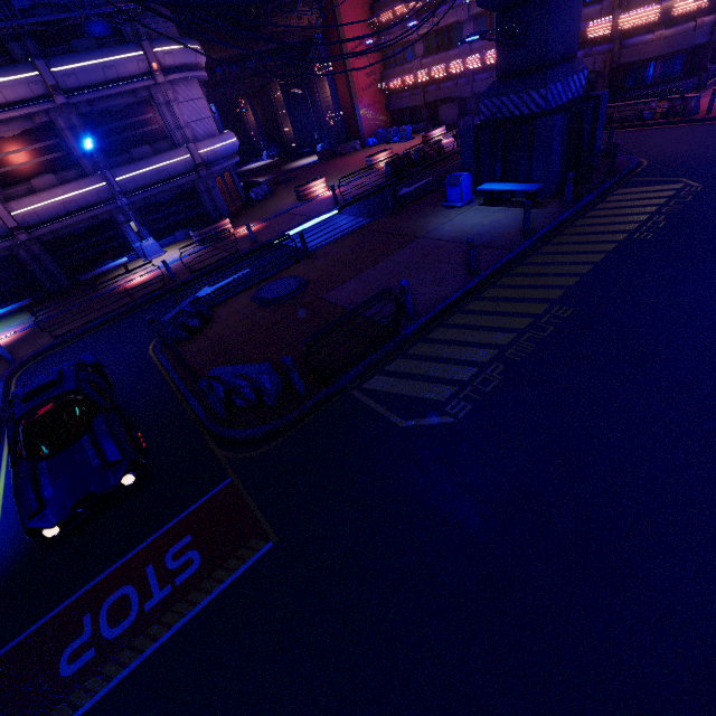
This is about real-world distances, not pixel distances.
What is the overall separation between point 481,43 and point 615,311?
94.7ft

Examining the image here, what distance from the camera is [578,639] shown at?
4.01 meters

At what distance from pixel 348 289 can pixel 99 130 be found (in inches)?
712

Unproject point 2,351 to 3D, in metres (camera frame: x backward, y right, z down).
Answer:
(-13.48, -13.37, -0.23)

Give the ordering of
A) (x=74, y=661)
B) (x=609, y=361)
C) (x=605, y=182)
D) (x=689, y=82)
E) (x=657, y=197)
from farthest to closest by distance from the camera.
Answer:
(x=689, y=82) > (x=605, y=182) > (x=657, y=197) > (x=609, y=361) > (x=74, y=661)

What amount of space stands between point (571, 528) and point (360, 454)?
11.2ft

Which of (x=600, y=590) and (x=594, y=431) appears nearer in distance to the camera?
(x=600, y=590)

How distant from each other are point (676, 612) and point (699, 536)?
107 cm

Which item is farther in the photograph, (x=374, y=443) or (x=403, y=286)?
(x=403, y=286)

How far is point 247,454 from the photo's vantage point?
7.39 meters

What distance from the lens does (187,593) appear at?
5449mm

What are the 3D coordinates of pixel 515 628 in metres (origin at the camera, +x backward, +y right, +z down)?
(-4.21, 1.85, 3.18)

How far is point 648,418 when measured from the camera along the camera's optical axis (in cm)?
589

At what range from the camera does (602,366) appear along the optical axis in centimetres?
698

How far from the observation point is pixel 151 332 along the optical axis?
13.3 meters

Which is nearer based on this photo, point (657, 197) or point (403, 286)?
point (403, 286)

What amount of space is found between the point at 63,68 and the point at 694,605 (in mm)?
26992

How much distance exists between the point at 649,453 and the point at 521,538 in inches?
96.5

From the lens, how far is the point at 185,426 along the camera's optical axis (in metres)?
8.58

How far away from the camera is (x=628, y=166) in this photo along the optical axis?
14531mm

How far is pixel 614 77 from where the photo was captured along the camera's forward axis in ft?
73.1

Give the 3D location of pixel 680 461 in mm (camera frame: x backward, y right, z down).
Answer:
(-5242, 4726, 1515)

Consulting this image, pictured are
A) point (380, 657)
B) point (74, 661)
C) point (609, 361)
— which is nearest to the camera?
point (380, 657)
